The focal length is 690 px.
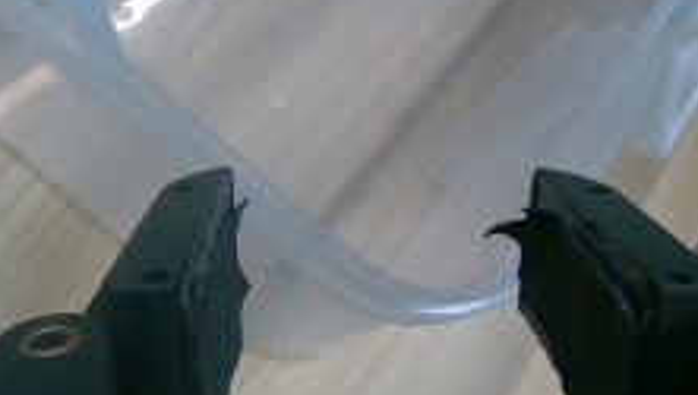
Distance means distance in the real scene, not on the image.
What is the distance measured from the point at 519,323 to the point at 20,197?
176 millimetres

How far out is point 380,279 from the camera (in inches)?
4.86

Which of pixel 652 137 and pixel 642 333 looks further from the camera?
pixel 652 137

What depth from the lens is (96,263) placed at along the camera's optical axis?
0.208m

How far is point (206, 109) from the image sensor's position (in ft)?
0.782

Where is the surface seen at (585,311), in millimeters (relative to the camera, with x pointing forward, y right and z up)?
(93, 32, -15)

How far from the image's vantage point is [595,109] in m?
0.173

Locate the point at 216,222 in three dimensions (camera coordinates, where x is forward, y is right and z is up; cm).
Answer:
(9.7, -1.9, -0.4)

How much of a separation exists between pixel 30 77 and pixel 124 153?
0.030m

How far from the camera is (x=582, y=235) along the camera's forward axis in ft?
0.313

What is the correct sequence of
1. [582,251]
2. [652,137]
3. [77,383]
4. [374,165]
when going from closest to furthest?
[77,383] < [582,251] < [652,137] < [374,165]

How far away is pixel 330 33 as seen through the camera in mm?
267

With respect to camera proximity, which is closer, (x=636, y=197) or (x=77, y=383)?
(x=77, y=383)

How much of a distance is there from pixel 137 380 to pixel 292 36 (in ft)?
0.653

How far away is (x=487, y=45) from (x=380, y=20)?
0.160ft

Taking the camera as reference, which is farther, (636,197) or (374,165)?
(636,197)

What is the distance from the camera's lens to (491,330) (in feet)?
0.812

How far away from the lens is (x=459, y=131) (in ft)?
0.880

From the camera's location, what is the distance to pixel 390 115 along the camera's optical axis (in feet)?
0.866

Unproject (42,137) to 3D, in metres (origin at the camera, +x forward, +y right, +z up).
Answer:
(0.191, -0.086, 0.017)

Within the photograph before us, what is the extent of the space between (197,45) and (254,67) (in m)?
0.021

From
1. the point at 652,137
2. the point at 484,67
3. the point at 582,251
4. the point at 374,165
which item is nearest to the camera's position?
the point at 582,251

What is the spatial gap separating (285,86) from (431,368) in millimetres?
113
